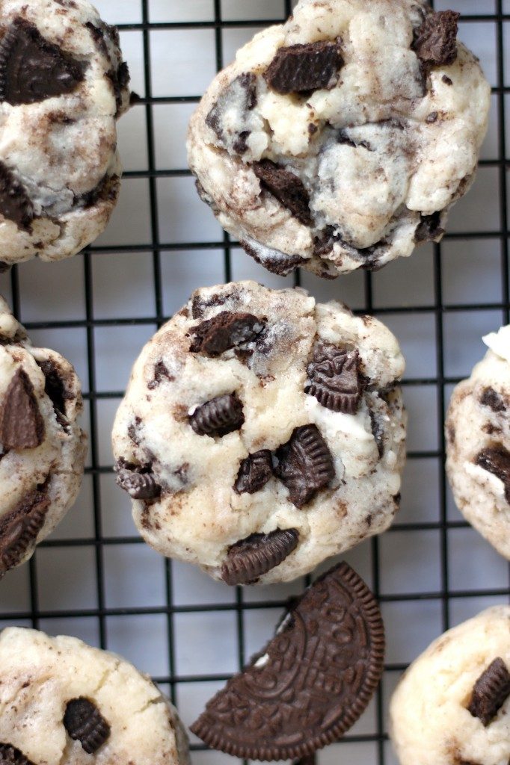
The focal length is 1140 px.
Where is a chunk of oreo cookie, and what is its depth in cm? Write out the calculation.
Pixel: (303, 676)
Edges: (232, 754), (374, 598)
Span in the image = sqrt((374 - 232)**2 + (754 - 598)**2) = 211 px
Real span ~ 4.2 cm
Distance from the camera = focal length * real span / span in the image = 1140 * 4.2 / 211 = 22.7 cm
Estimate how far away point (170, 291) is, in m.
0.25
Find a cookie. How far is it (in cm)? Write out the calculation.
Pixel: (262, 433)
Edges: (167, 554), (351, 314)
Span in the image = sqrt((351 - 167)**2 + (554 - 314)**2) = 302 px
Real span ~ 5.9 cm
Distance from the camera = focal length * real span / span in the image = 1140 * 5.9 / 302 = 22.3 cm
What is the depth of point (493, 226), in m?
0.25
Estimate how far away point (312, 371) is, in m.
0.22
